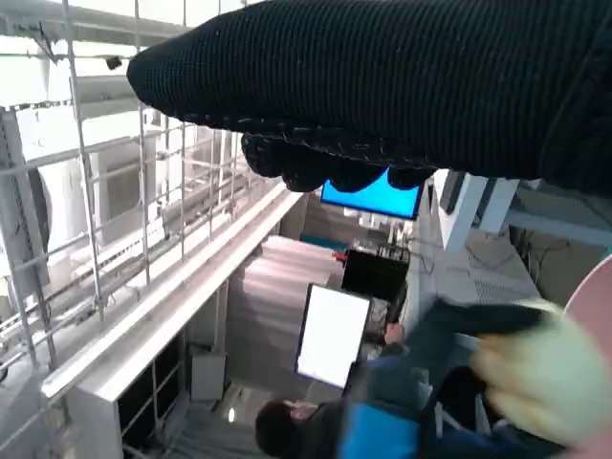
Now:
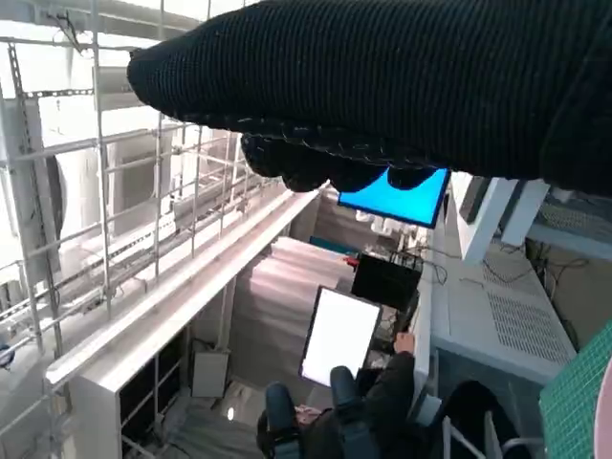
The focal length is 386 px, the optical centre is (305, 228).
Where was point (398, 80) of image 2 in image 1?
on the gripper
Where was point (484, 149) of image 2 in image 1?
on the gripper
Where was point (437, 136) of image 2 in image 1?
on the gripper
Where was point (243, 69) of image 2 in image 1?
on the gripper
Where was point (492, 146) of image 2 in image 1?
on the gripper
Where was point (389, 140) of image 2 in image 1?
on the gripper
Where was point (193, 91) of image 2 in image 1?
on the gripper
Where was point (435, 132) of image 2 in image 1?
on the gripper
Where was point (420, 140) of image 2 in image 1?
on the gripper
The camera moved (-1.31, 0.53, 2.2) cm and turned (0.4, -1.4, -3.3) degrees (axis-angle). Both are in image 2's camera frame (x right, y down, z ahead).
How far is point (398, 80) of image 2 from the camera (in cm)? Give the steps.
Same point in image 1: it moves with the camera, so can't triangulate
Depth by eye ≈ 6.1 cm
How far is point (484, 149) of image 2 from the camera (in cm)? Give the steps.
Same point in image 1: it moves with the camera, so can't triangulate
Depth by eye ≈ 6.0 cm
